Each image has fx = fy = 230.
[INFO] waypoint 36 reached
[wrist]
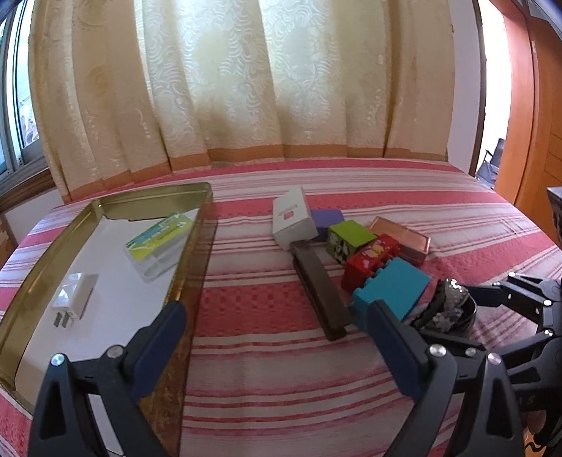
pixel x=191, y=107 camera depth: 38.5 centimetres.
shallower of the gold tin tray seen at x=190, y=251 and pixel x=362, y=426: Pixel x=362, y=426.
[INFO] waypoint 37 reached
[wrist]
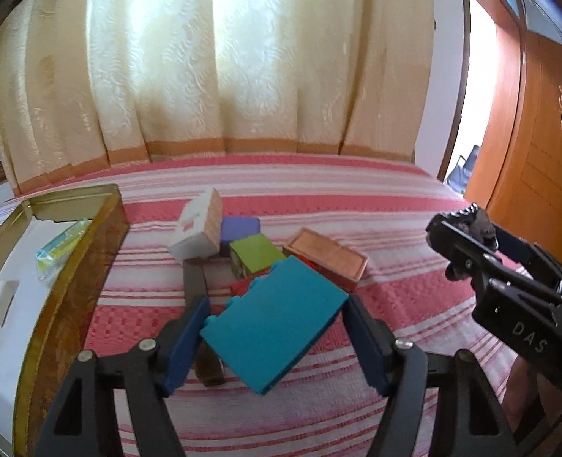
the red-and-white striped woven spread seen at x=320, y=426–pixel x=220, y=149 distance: 45.4 centimetres.
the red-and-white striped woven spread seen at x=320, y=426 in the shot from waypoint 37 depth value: 9.9 centimetres.
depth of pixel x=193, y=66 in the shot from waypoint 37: 30.3 centimetres.
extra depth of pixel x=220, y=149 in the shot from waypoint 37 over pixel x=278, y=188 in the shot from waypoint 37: 9.2 centimetres.
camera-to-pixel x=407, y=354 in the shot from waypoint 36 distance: 6.6 centimetres.
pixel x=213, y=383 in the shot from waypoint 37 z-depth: 11.5 centimetres.
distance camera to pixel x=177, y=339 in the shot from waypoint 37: 7.4 centimetres.
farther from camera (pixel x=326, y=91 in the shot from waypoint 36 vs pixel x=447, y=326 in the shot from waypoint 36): Pixel x=326, y=91 in the shot from waypoint 36.
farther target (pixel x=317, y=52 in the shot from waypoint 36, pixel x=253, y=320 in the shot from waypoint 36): Pixel x=317, y=52 in the shot from waypoint 36.
